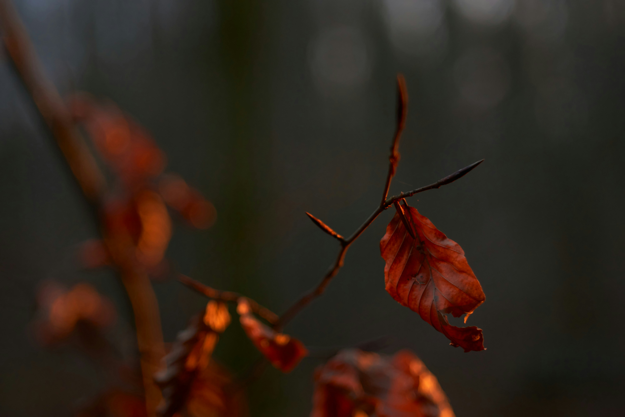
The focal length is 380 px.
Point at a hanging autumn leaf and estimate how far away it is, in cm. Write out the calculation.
Pixel: (431, 276)
Endpoints: (394, 216), (479, 350)
Apparent size = √((479 − 394)² + (350 − 216)²) = 159 px
Actual size ≈ 6.9 cm
Depth = focal length × actual size / apparent size = 380 × 6.9 / 159 = 16.5 cm
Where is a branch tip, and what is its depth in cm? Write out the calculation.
Pixel: (459, 173)
Endpoints: (439, 184), (483, 161)
Apparent size = √((483 − 439)² + (184 − 161)²) = 50 px
Actual size ≈ 1.8 cm
Depth = focal length × actual size / apparent size = 380 × 1.8 / 50 = 13.7 cm
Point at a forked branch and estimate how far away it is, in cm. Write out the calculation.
Pixel: (375, 212)
Endpoints: (280, 329), (407, 92)
Apparent size = √((407 − 280)² + (329 − 92)²) = 269 px
Actual size ≈ 11.1 cm
Depth = focal length × actual size / apparent size = 380 × 11.1 / 269 = 15.7 cm
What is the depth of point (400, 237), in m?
0.169
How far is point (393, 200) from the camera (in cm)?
15.5
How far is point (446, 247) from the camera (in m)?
0.162
